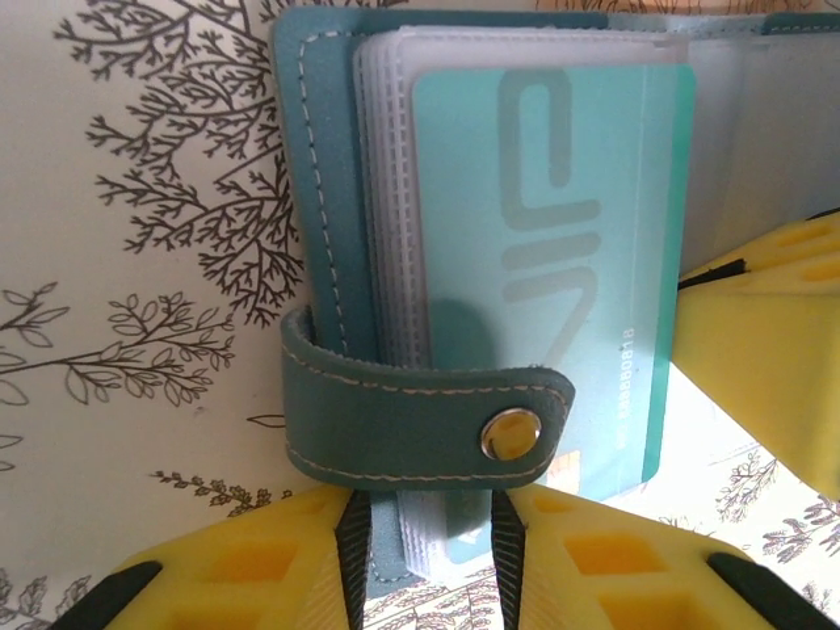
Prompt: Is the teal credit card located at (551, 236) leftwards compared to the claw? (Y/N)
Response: N

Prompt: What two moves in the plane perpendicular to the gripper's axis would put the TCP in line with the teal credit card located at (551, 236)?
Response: 0.8 inches right, then 1.8 inches up

